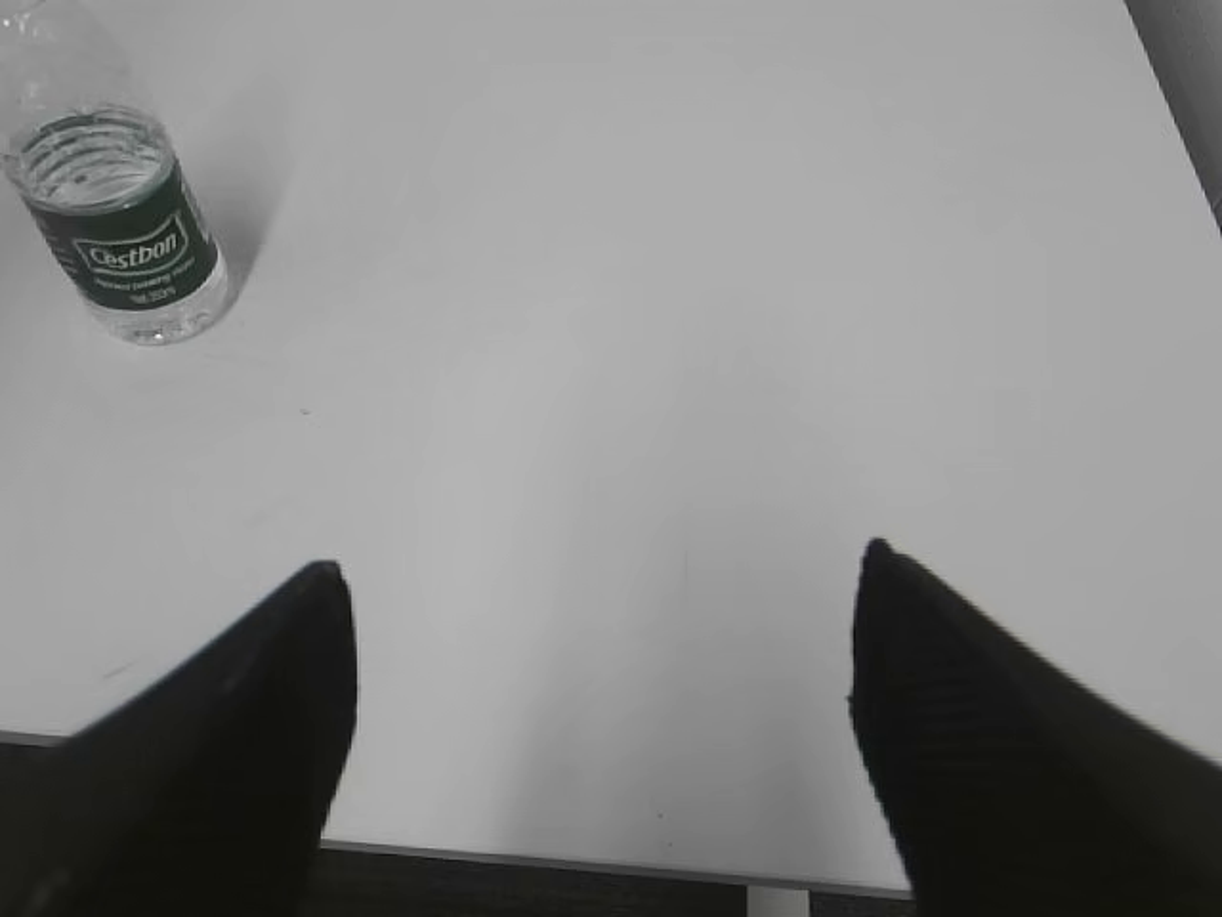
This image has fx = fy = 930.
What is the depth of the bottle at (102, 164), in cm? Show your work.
True size ≈ 5.8 cm
Edges: (26, 208), (164, 130)
Size in pixels = √((164 - 26)² + (208 - 130)²) = 159 px
Distance from the camera = focal length · true size / size in pixels = 930 · 5.8 / 159 = 33.9 cm
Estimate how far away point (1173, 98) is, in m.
0.597
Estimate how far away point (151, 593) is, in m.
0.349
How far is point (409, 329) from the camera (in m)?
0.426
